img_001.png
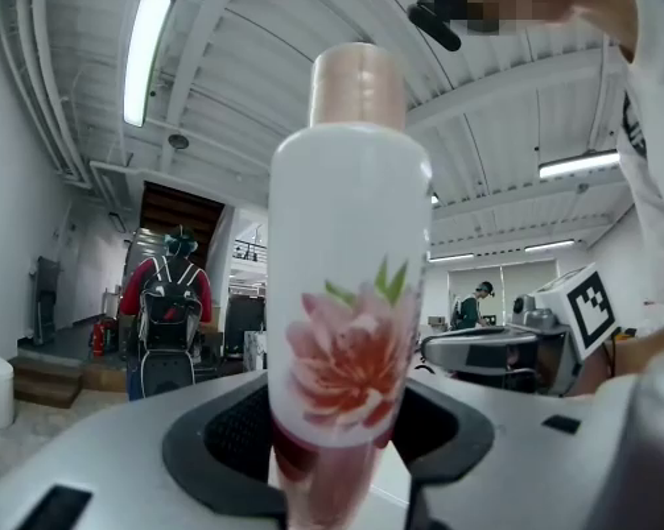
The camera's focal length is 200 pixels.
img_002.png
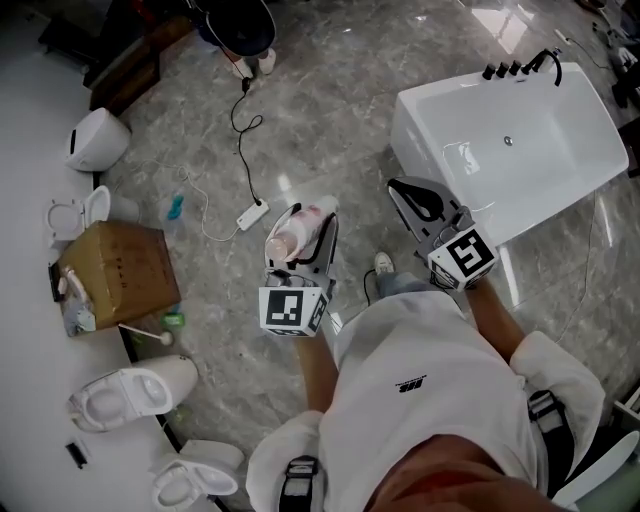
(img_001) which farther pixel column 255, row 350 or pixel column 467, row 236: pixel column 467, row 236
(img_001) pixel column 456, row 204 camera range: 3.02 m
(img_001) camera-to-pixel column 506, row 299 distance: 4.76 m
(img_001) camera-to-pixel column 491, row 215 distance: 3.20 m
